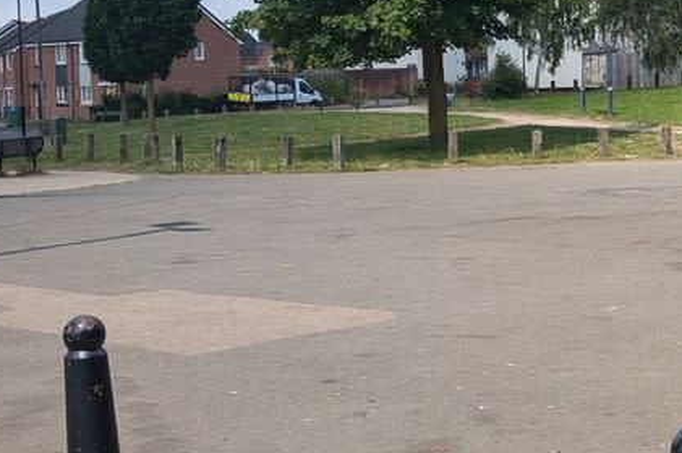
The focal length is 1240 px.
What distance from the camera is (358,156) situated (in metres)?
31.4

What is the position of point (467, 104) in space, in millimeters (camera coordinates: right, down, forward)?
(6009, -5821, 58853)

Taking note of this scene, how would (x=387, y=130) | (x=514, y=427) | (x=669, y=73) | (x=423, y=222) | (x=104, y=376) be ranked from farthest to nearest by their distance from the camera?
(x=669, y=73), (x=387, y=130), (x=423, y=222), (x=514, y=427), (x=104, y=376)

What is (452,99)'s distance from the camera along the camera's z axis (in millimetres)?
60620

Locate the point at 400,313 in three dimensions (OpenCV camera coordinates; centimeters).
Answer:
(45, 65, 935)

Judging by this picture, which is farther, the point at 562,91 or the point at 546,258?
the point at 562,91

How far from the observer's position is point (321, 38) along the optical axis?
29146 millimetres

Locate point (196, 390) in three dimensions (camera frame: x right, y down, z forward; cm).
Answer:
(-82, 94, 707)

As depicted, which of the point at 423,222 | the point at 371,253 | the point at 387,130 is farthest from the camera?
the point at 387,130

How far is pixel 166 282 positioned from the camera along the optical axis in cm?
1133

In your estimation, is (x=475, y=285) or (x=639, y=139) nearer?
(x=475, y=285)

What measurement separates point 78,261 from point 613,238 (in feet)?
19.0

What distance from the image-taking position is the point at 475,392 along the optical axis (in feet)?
22.1

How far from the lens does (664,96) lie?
163ft

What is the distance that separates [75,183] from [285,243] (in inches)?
522

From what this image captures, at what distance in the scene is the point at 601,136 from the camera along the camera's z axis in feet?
92.8

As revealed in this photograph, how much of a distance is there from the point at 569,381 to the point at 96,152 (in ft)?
109

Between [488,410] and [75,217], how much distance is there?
42.0ft

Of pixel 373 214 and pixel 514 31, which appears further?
pixel 514 31

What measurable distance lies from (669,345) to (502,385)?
1.54 metres

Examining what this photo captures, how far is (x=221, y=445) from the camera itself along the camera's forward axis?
19.5 feet

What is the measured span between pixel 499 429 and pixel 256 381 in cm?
176

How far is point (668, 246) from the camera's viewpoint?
1277 centimetres
